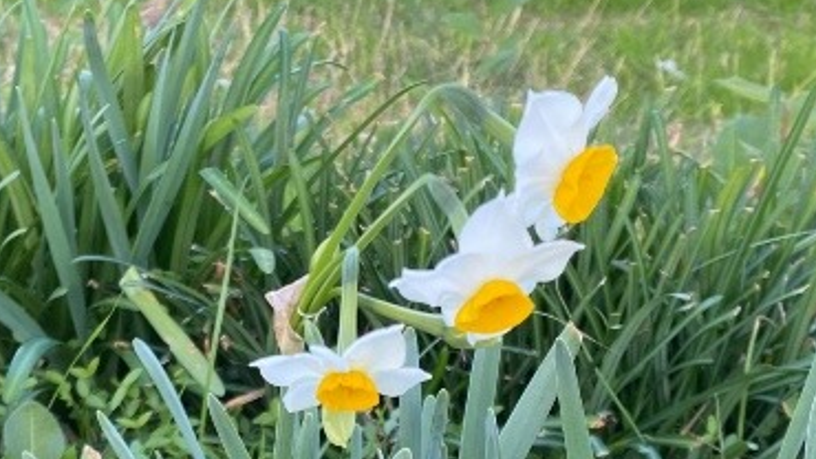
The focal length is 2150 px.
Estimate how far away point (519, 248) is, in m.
0.443
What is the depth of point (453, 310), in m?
0.450
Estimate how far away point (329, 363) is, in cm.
45.9
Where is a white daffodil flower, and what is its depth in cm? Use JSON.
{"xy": [488, 272], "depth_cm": 44.7}
